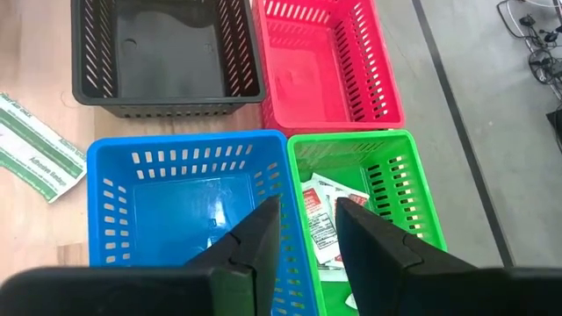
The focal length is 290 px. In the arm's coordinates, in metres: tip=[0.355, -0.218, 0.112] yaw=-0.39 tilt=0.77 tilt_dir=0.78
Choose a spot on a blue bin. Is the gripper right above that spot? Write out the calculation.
Blue bin: pixel (176, 185)
Going straight down, the gripper lands at: (237, 232)
Error right in the image ≈ -0.047 m
Error up in the image ≈ 0.032 m
Image right, in the arm's axes = (cos(yaw), sin(yaw)) = (cos(-0.39), sin(-0.39)) = (0.925, -0.380)
Image up, in the arm's axes = (-sin(yaw), cos(yaw)) = (0.380, 0.925)
Move = error right · image right + error up · image up = -0.047 · (0.925, -0.380) + 0.032 · (0.380, 0.925) = (-0.031, 0.047) m
New position = tip + move = (0.355, -0.218) + (-0.031, 0.047) = (0.324, -0.171) m
Distance to move = √((-0.031)² + 0.047²) = 0.056 m
Lined up (within 0.02 m)? 0.056 ≥ 0.02, so no
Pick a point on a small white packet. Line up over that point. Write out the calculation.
Small white packet: pixel (322, 228)
Going straight down, the gripper lands at: (237, 232)
Error right in the image ≈ 0.063 m
Error up in the image ≈ 0.003 m
Image right, in the arm's axes = (cos(yaw), sin(yaw)) = (cos(-0.39), sin(-0.39)) = (0.925, -0.380)
Image up, in the arm's axes = (-sin(yaw), cos(yaw)) = (0.380, 0.925)
Move = error right · image right + error up · image up = 0.063 · (0.925, -0.380) + 0.003 · (0.380, 0.925) = (0.059, -0.021) m
New position = tip + move = (0.355, -0.218) + (0.059, -0.021) = (0.414, -0.239) m
Distance to move = √(0.059² + (-0.021)²) = 0.063 m
Already lined up (within 0.02 m)? 0.063 ≥ 0.02, so no
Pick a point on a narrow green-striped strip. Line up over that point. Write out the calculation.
Narrow green-striped strip: pixel (24, 132)
Going straight down, the gripper lands at: (237, 232)
Error right in the image ≈ -0.147 m
Error up in the image ≈ 0.060 m
Image right, in the arm's axes = (cos(yaw), sin(yaw)) = (cos(-0.39), sin(-0.39)) = (0.925, -0.380)
Image up, in the arm's axes = (-sin(yaw), cos(yaw)) = (0.380, 0.925)
Move = error right · image right + error up · image up = -0.147 · (0.925, -0.380) + 0.060 · (0.380, 0.925) = (-0.113, 0.111) m
New position = tip + move = (0.355, -0.218) + (-0.113, 0.111) = (0.242, -0.107) m
Distance to move = √((-0.113)² + 0.111²) = 0.158 m
Already lined up (within 0.02 m)? 0.158 ≥ 0.02, so no
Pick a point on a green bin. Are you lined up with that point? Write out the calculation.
Green bin: pixel (367, 159)
Going straight down, the gripper lands at: (237, 232)
Error right in the image ≈ 0.111 m
Error up in the image ≈ 0.066 m
Image right, in the arm's axes = (cos(yaw), sin(yaw)) = (cos(-0.39), sin(-0.39)) = (0.925, -0.380)
Image up, in the arm's axes = (-sin(yaw), cos(yaw)) = (0.380, 0.925)
Move = error right · image right + error up · image up = 0.111 · (0.925, -0.380) + 0.066 · (0.380, 0.925) = (0.128, 0.019) m
New position = tip + move = (0.355, -0.218) + (0.128, 0.019) = (0.483, -0.199) m
Distance to move = √(0.128² + 0.019²) = 0.129 m
Lined up (within 0.02 m)? 0.129 ≥ 0.02, so no
